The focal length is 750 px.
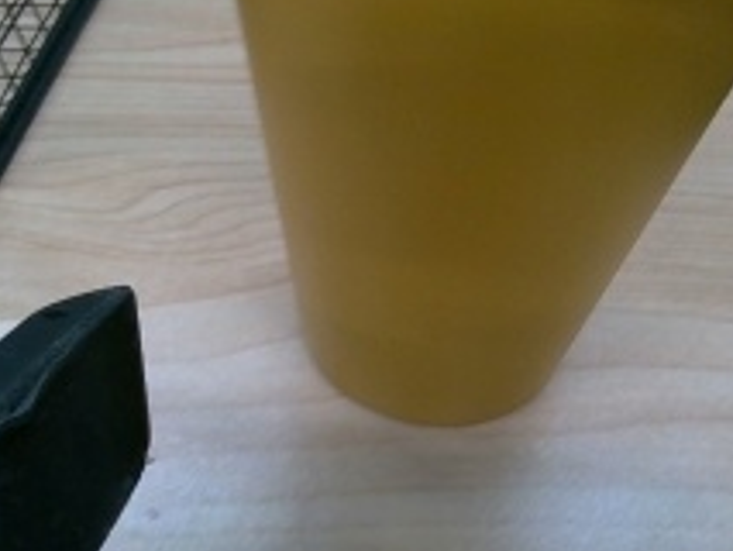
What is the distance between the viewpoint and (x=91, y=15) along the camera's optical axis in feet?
0.799

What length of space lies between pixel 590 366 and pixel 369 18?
0.349 feet

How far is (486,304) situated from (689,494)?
0.065 meters

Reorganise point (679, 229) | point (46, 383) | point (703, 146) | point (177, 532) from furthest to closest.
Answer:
1. point (703, 146)
2. point (679, 229)
3. point (177, 532)
4. point (46, 383)

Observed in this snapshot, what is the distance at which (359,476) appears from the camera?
0.143 meters

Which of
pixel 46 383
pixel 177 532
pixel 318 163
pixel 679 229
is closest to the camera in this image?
pixel 46 383

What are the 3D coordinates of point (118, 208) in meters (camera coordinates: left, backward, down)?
(0.061, -0.188, -0.017)

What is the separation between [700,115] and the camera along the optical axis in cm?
9.4

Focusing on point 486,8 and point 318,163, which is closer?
point 486,8

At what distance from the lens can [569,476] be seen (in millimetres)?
145

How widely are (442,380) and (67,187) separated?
113 mm

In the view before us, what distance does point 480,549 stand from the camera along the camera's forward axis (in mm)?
135

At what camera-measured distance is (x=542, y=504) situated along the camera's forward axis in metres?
0.141

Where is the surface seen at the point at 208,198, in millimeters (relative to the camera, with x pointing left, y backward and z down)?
(40, -191, -19)

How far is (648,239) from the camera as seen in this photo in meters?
0.188

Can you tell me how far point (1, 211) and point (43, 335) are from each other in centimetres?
12.3

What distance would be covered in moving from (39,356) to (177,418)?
3.14 inches

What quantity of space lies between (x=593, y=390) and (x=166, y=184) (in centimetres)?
11.6

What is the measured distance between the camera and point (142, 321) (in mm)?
166

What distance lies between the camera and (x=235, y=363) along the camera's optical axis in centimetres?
15.9

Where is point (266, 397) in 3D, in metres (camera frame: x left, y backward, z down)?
(0.020, -0.154, 0.025)

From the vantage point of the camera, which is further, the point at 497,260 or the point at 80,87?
the point at 80,87
